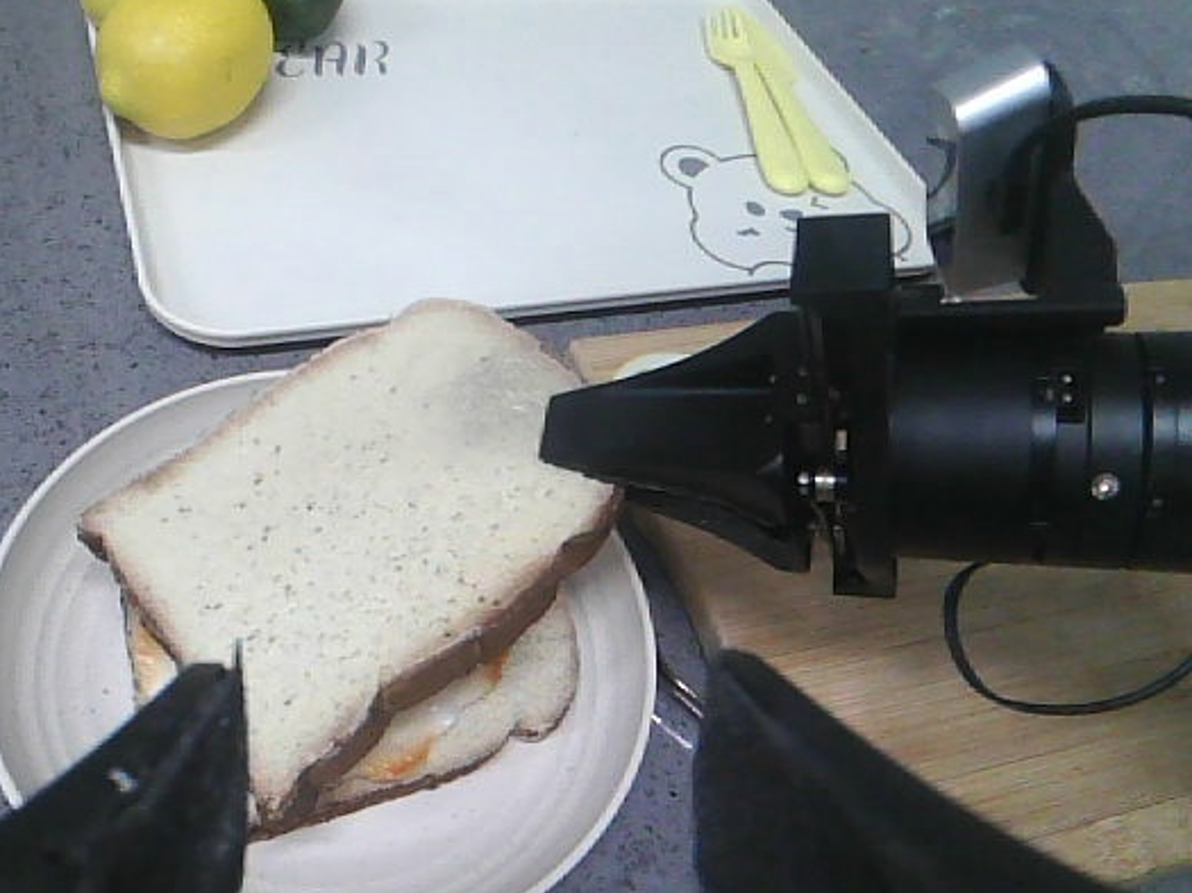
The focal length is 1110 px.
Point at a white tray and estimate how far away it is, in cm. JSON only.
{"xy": [493, 142], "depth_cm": 53.9}
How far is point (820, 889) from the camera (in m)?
0.087
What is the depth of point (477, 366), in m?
0.338
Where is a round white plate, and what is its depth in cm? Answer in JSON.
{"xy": [407, 875], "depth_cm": 30.7}
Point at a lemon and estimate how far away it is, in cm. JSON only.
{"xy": [185, 39], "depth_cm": 45.9}
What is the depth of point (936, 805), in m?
0.083
